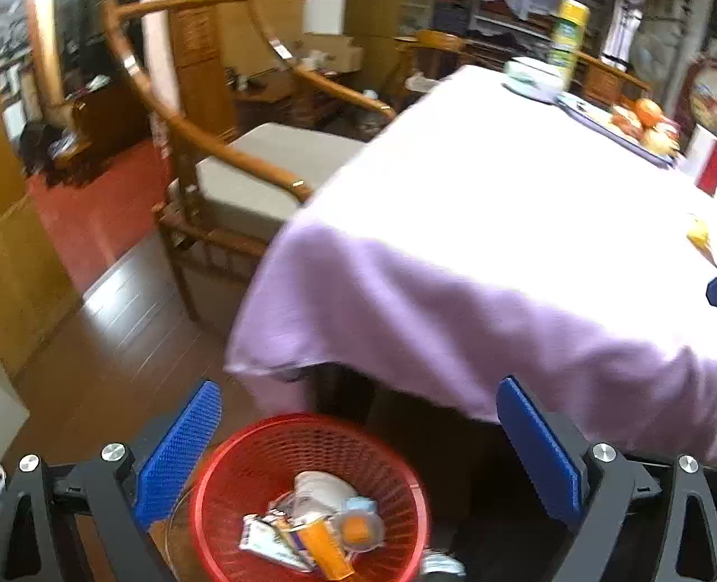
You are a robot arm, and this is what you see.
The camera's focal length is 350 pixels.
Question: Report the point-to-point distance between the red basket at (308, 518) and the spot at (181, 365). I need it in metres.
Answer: 0.80 metres

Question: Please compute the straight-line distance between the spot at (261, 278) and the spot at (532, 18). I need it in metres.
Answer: 5.54 metres

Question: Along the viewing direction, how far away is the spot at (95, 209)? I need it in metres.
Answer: 1.70 metres

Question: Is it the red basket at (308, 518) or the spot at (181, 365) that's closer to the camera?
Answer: the red basket at (308, 518)

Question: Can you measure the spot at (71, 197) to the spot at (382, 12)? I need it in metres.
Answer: 2.59 metres

